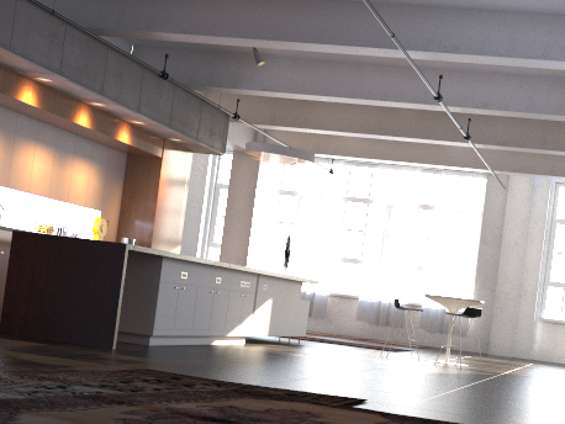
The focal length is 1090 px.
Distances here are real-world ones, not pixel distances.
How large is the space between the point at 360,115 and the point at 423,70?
3.28 m

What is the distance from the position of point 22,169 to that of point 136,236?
2.80 meters

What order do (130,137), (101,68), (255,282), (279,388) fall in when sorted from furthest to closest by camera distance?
(130,137) → (255,282) → (101,68) → (279,388)

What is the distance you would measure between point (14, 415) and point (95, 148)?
1096 cm

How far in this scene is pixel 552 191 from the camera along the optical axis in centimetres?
2258

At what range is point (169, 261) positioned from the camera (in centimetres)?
1128

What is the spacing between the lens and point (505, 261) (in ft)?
73.5

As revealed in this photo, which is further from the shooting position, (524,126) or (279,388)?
(524,126)

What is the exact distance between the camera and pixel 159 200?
52.7ft

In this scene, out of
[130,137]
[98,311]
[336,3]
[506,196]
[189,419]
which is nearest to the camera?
[189,419]

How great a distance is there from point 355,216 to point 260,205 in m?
2.89

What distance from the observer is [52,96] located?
1300cm

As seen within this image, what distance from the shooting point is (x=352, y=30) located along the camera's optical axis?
12.1 meters

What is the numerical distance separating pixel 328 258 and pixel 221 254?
3.10 meters

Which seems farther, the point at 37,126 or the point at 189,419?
the point at 37,126

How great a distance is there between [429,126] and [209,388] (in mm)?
11357

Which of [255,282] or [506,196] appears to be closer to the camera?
[255,282]

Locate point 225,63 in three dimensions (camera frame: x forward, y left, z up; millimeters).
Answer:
(15632, 792, 2077)

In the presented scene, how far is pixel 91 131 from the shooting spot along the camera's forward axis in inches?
557

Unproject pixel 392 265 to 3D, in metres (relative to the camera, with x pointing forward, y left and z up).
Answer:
(23.12, -2.35, -1.14)

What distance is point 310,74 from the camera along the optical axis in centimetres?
1525

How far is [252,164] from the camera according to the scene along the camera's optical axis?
21364 millimetres

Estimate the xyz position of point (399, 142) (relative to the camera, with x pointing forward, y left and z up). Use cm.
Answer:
(2067, -221, 132)
